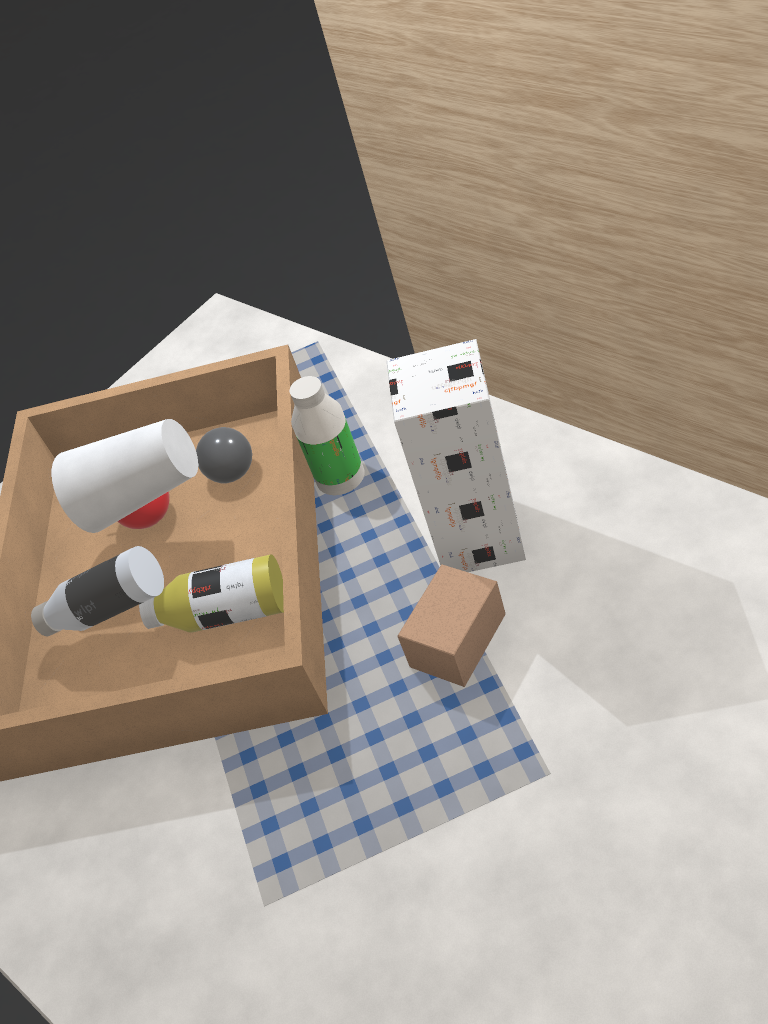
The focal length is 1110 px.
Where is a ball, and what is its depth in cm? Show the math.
Pixel: (224, 455)
Opposite edges: (224, 427), (224, 482)
Size in pixels = 482 - 427 = 55 px
Actual size ≈ 5.5 cm
Depth = focal length × actual size / size in pixels = 1110 × 5.5 / 55 = 111.0 cm
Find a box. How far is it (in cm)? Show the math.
Pixel: (452, 625)
Opposite edges: (425, 672), (479, 576)
Size in pixels = √((479 - 425)² + (672 - 576)²) = 110 px
Actual size ≈ 9.1 cm
Depth = focal length × actual size / size in pixels = 1110 × 9.1 / 110 = 91.8 cm
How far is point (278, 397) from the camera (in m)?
1.09
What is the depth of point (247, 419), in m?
1.19
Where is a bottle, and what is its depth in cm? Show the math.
Pixel: (325, 438)
Opposite edges: (300, 444), (348, 426)
Size in pixels = √((348 - 300)² + (444 - 426)²) = 51 px
Actual size ≈ 4.9 cm
Depth = focal length × actual size / size in pixels = 1110 × 4.9 / 51 = 106.6 cm
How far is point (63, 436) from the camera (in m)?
1.19
